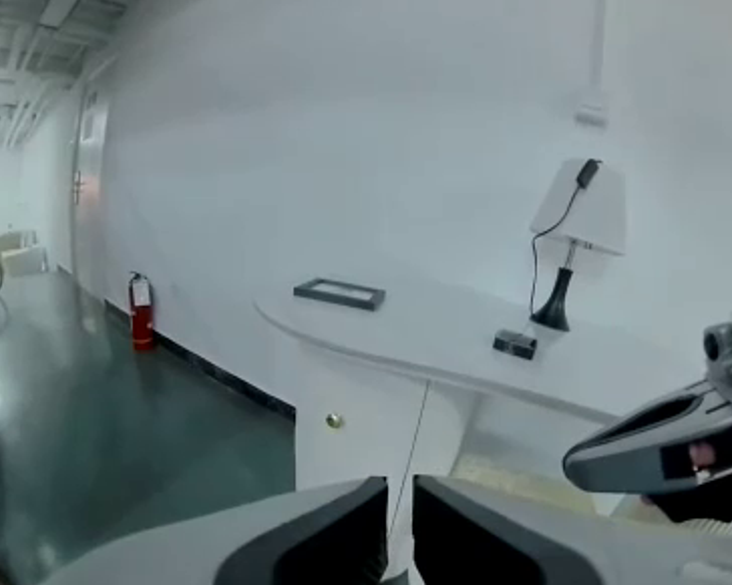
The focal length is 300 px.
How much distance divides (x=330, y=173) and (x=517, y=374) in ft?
3.00

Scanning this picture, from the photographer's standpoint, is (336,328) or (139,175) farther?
(139,175)

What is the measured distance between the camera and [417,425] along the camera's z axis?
0.47 metres

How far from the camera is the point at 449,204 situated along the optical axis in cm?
85.9

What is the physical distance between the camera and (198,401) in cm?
136.1

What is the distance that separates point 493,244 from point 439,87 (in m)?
0.51

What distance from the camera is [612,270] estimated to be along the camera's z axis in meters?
0.66

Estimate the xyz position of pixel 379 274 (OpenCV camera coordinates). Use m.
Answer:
(0.041, -0.060, 0.994)

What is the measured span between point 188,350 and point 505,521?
6.277 ft

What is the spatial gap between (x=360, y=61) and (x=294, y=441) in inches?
57.55

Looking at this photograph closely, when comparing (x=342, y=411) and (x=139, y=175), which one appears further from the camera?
(x=139, y=175)

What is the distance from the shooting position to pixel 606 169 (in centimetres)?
49.4

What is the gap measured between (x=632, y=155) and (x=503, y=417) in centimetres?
85.2

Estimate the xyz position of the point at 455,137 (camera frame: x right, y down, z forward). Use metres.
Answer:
(0.248, -0.457, 0.826)

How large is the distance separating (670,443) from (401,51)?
115.5 cm

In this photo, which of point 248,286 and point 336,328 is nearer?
point 336,328

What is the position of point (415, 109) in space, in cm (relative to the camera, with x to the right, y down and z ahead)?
(13.7, -56.6, 87.1)

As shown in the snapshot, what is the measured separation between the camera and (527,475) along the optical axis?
1.884 ft

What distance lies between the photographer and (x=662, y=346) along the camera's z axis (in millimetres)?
605

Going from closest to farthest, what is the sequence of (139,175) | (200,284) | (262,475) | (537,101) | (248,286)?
(537,101) < (262,475) < (248,286) < (200,284) < (139,175)

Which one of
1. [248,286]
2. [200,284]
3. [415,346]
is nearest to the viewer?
[415,346]

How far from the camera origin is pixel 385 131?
3.037 feet

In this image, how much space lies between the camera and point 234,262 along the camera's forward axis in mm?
1325
